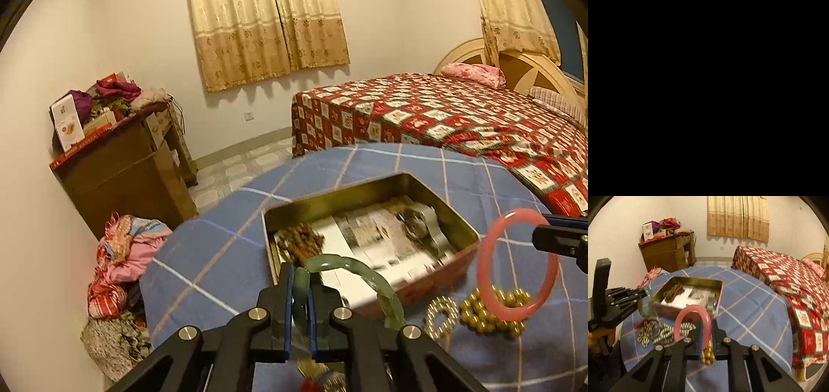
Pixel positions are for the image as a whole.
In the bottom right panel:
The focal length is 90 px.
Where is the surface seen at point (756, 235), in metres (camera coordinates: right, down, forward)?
(1.211, -1.516, 1.560)

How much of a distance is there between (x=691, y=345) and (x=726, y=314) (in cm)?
19.9

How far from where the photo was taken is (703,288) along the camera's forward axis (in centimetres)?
35.2

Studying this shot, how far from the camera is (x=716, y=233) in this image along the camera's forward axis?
173.8 cm

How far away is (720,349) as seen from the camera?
69 millimetres

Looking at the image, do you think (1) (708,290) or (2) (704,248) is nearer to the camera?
(1) (708,290)

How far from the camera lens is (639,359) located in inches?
5.73

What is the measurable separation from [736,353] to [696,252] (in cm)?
245.9

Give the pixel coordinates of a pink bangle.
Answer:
(693,312)

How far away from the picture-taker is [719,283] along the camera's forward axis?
31.7 cm

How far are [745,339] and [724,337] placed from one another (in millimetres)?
150

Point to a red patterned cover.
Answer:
[791,280]

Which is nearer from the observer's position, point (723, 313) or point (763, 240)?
point (723, 313)

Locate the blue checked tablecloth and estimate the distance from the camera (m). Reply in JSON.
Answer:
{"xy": [746, 304], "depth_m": 0.277}

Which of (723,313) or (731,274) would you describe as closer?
(723,313)

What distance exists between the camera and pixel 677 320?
15.7 cm

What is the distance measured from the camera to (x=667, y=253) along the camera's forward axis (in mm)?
1074

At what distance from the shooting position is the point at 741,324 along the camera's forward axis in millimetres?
226

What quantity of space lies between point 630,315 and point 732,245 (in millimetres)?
2382

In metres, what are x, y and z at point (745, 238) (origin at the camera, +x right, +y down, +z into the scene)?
(0.977, -1.464, 1.764)

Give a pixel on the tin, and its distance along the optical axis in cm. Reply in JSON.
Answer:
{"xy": [717, 286], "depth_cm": 33.0}
